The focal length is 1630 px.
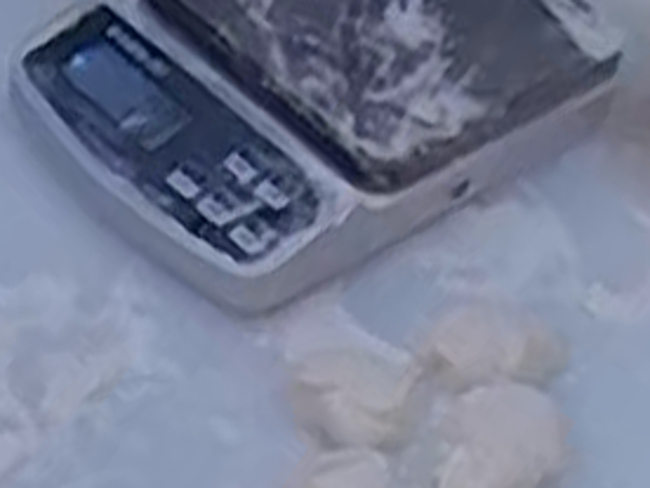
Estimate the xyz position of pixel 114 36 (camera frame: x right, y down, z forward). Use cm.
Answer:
(-8.5, -8.3, 65.4)

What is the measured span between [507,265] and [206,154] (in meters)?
0.126

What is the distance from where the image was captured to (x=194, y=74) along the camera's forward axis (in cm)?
64.2

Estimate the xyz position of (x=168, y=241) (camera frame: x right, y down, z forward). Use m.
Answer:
(-0.058, -0.001, 0.597)

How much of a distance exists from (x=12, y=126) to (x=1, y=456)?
15.6 centimetres

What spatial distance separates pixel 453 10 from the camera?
26.77 inches

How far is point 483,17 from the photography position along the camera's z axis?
0.678 metres

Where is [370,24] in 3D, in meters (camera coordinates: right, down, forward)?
(0.018, -0.088, 0.659)

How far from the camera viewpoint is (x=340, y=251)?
1.928 feet

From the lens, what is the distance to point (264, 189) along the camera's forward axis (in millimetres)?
597

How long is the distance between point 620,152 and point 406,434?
0.205 metres

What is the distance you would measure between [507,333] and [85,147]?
0.580ft

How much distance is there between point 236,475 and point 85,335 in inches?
3.08

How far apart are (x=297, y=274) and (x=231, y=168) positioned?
52 millimetres

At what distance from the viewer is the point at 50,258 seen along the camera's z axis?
59.8cm

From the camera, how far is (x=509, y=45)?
2.189 ft

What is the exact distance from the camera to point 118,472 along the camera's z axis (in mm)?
538

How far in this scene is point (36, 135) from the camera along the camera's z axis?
633 mm
